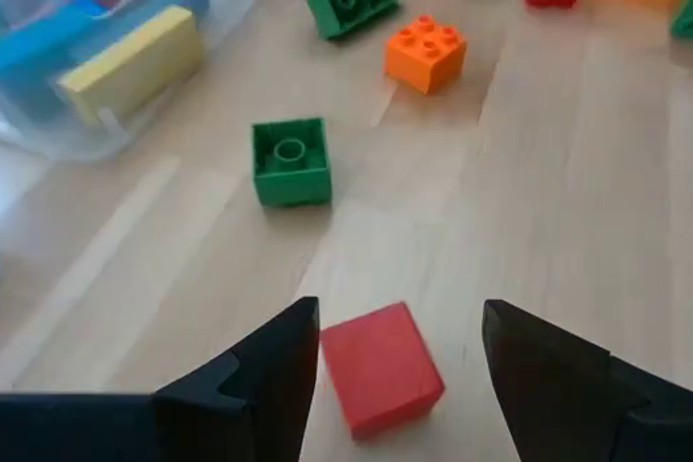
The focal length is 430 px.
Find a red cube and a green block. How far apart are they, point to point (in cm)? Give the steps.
Red cube: at (381, 366), depth ≈ 12.7 cm
Green block: at (290, 164), depth ≈ 18.0 cm
Offset in the image plane ≈ 7.7 cm
Depth offset = 18.0 − 12.7 = 5.3 cm
Total distance = √(offset in the image plane² + depth offset²) = √(7.7² + 5.3²) = 9.3 cm
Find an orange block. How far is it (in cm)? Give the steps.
Location: (426, 55)
Edges: (390, 36), (460, 71)
Span in pixels = √((460 − 390)² + (71 − 36)²) = 78 px
Physical span ≈ 4.3 cm
Depth = focal length × physical span / span in pixels = 430 × 4.3 / 78 = 23.7 cm
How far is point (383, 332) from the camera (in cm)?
13.2
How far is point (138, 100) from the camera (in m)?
0.218
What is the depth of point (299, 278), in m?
0.175
